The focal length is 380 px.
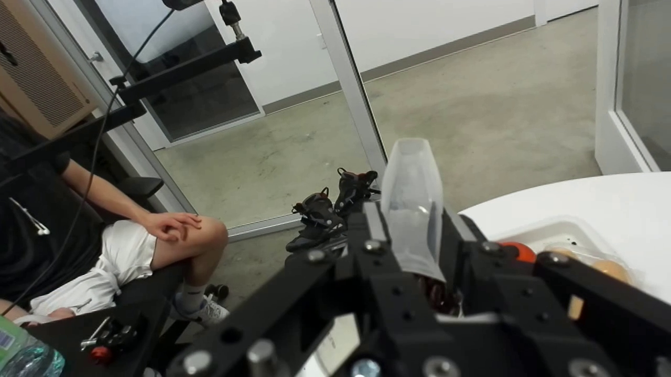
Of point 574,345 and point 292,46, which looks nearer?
point 574,345

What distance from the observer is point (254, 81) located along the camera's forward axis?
2892 mm

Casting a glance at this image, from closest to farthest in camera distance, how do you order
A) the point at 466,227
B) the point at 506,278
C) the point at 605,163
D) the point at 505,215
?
1. the point at 506,278
2. the point at 466,227
3. the point at 505,215
4. the point at 605,163

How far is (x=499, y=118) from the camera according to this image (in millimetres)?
2158

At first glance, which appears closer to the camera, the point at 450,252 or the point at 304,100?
the point at 450,252

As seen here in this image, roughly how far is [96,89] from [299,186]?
1.08 m

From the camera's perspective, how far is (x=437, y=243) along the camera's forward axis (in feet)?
0.54

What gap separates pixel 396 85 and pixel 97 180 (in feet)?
7.51

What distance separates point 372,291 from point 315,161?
2288 mm

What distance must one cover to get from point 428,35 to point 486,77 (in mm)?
585

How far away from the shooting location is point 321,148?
248.0 centimetres

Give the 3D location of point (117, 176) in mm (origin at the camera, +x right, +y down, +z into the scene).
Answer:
(-979, -56, 1728)

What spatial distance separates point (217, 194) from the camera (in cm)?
250.0

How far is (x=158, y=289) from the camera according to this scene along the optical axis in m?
1.14

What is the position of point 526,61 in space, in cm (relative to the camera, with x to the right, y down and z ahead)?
(126.2, -84.1, 253.7)

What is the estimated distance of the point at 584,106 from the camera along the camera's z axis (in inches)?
77.33

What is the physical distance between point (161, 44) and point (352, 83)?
5.712ft

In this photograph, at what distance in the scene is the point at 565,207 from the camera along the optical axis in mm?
593

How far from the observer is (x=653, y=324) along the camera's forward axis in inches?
3.73

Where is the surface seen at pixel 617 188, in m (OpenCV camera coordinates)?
(0.430, -0.001, 0.586)

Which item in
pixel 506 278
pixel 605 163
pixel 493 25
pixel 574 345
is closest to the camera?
pixel 574 345

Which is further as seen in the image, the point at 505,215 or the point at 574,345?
the point at 505,215

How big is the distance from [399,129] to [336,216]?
3.181 ft
